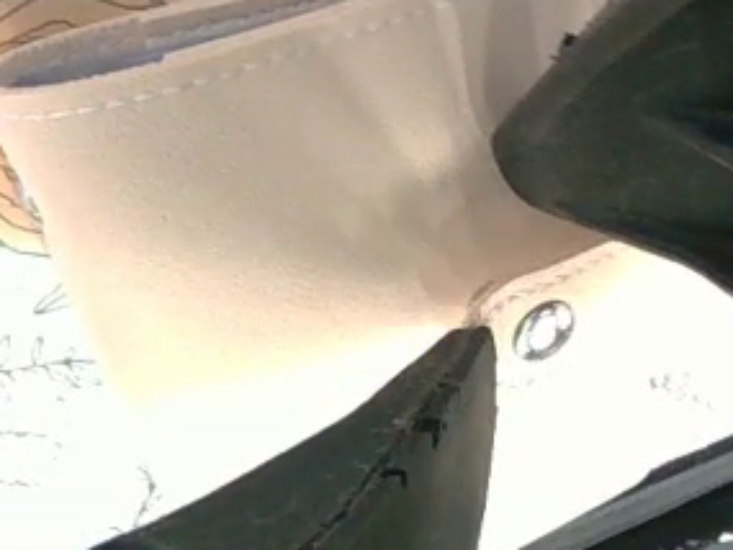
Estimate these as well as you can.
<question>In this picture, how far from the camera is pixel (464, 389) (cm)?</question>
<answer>The photo places pixel (464, 389) at a depth of 12 centimetres.</answer>
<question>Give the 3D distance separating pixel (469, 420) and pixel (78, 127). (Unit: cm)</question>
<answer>The distance of pixel (469, 420) from pixel (78, 127) is about 5 centimetres.</answer>
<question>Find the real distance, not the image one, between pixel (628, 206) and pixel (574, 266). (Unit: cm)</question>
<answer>The vector from pixel (628, 206) to pixel (574, 266) has a length of 4 centimetres.</answer>
